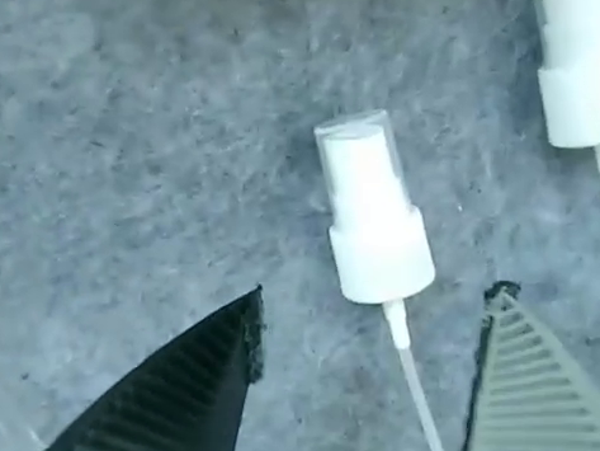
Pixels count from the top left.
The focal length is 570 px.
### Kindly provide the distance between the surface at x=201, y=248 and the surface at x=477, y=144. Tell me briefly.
That's roughly 2.9 in.

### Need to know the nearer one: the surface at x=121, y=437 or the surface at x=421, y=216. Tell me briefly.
The surface at x=121, y=437 is closest.

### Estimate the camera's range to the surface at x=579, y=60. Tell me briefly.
Roughly 4.6 in from the viewpoint.

